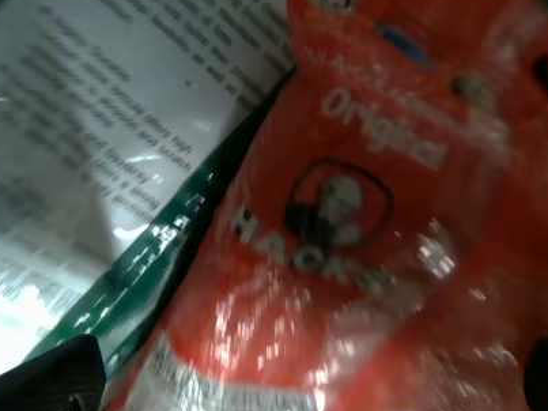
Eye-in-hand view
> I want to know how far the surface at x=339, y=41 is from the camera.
around 0.09 m
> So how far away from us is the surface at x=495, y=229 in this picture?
around 0.10 m
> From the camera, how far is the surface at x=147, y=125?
around 0.10 m
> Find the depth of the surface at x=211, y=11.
around 0.10 m
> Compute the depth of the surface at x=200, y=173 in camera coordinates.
around 0.11 m
